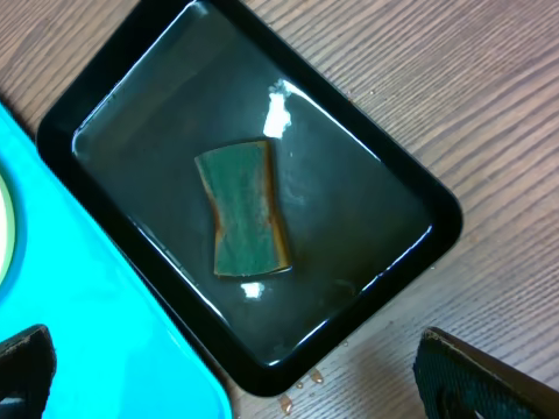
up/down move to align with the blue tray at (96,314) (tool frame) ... 5.8 inches down.
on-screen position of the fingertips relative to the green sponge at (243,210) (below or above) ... Below.
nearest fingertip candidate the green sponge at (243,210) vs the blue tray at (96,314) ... The green sponge.
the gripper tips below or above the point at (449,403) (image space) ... Above.
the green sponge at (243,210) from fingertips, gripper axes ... 0.3 inches right, then 1.8 inches down, then 7.0 inches forward.
